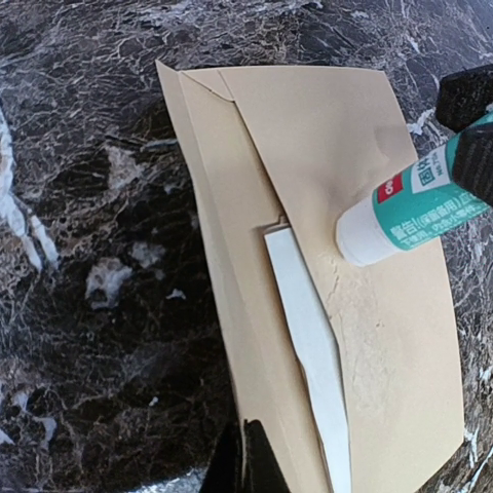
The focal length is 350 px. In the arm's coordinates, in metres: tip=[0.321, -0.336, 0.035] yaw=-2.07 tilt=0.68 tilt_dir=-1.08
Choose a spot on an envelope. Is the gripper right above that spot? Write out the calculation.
Envelope: pixel (293, 143)
Where the gripper would land: (219, 414)
Offset right in the image ≈ 0.029 m
Offset up in the image ≈ 0.098 m
Image right, in the arm's axes = (cos(yaw), sin(yaw)) = (cos(-2.07), sin(-2.07)) = (-0.479, -0.878)
Image up, in the arm's axes = (-sin(yaw), cos(yaw)) = (0.878, -0.479)
Move = offset right × image right + offset up × image up = 0.029 × (-0.479, -0.878) + 0.098 × (0.878, -0.479) = (0.072, -0.072) m
Target = tip + move = (0.321, -0.336) + (0.072, -0.072) = (0.393, -0.408) m
Length of the move = √(0.072² + (-0.072)²) = 0.102 m
Lined up (within 0.02 m)? 0.102 ≥ 0.02, so no
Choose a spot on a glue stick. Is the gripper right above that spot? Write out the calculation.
Glue stick: pixel (419, 204)
Where the gripper would land: (219, 414)
Offset right in the image ≈ 0.042 m
Offset up in the image ≈ 0.064 m
Image right, in the arm's axes = (cos(yaw), sin(yaw)) = (cos(-2.07), sin(-2.07)) = (-0.479, -0.878)
Image up, in the arm's axes = (-sin(yaw), cos(yaw)) = (0.878, -0.479)
Move = offset right × image right + offset up × image up = 0.042 × (-0.479, -0.878) + 0.064 × (0.878, -0.479) = (0.036, -0.068) m
Target = tip + move = (0.321, -0.336) + (0.036, -0.068) = (0.357, -0.404) m
Length of the move = √(0.036² + (-0.068)²) = 0.077 m
Lined up (within 0.02 m)? 0.077 ≥ 0.02, so no
